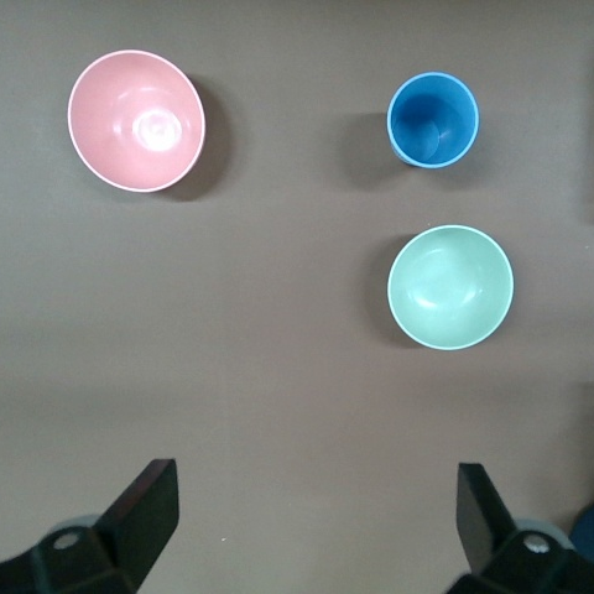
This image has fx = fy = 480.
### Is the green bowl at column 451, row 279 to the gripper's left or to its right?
right

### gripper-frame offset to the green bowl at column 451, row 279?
right by 5.1 inches, up by 1.4 inches and forward by 15.9 inches

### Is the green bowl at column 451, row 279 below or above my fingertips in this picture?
above

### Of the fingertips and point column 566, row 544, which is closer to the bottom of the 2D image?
point column 566, row 544

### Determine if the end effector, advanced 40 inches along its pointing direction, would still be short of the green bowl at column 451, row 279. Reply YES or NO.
NO

